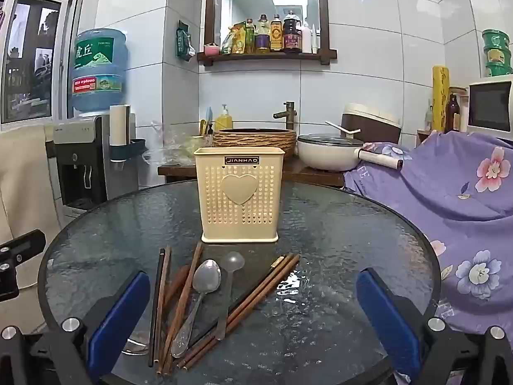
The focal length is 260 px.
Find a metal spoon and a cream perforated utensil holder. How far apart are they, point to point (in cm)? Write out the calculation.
Metal spoon: at (206, 279), depth: about 31.7 cm
Cream perforated utensil holder: at (239, 181), depth: about 40.7 cm
Gap in the image plane: about 13.7 cm
Depth gap = 40.7 - 31.7 = 9.0 cm
Straight-line distance = sqrt(gap in the image plane^2 + depth gap^2) = sqrt(13.7^2 + 9.0^2) = 16.4 cm
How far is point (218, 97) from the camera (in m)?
1.415
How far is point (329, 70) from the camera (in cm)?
124.1
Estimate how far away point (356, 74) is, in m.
1.211
